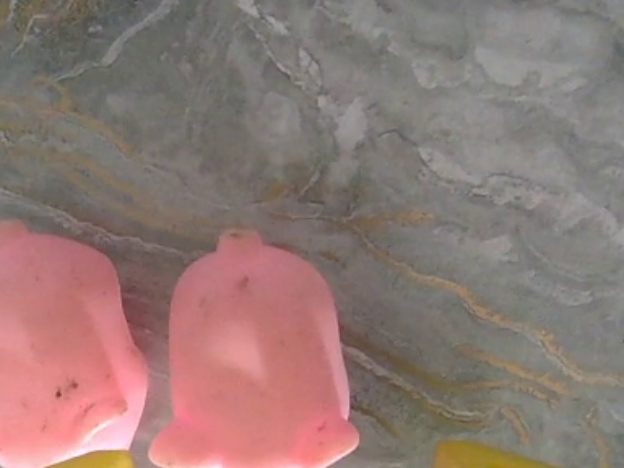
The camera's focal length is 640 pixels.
what depth is the spot at pixel column 533, row 338 at about 123 mm
How far away does the spot at pixel column 413, row 298 sit from the point where this was shot? about 123 mm
Tell me if the spot at pixel column 249, row 255 is nearer to the camera than 60 mm. Answer yes or no. no
Estimate the camera's range to the spot at pixel column 241, row 272. about 101 mm
Distance of the spot at pixel column 576, row 69 from the lens? about 120 mm
Report the depth value at the spot at pixel column 335, row 428. about 101 mm
how far away is the spot at pixel column 571, row 106 from the camera in this shot about 121 mm
